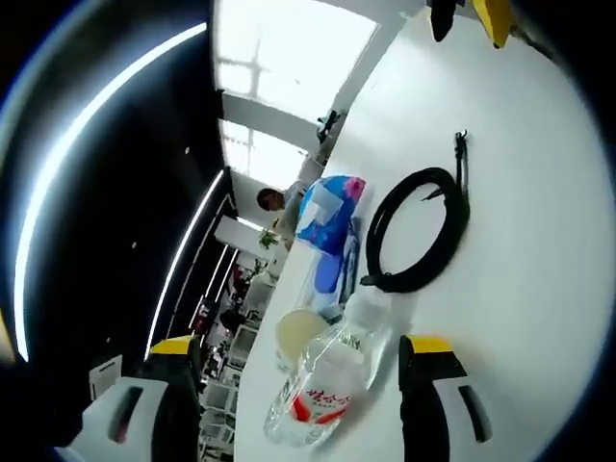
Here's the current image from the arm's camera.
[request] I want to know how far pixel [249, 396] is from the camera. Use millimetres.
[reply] I'd estimate 526 millimetres.
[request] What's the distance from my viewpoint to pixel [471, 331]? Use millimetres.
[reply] Estimated at 79 millimetres.
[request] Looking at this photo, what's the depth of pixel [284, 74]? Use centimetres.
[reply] Around 194.5 centimetres.
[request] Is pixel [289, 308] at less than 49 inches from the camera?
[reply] Yep
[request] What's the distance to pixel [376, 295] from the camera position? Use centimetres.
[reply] 19.6 centimetres or so.
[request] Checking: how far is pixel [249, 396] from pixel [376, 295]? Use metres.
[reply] roughly 0.634 metres
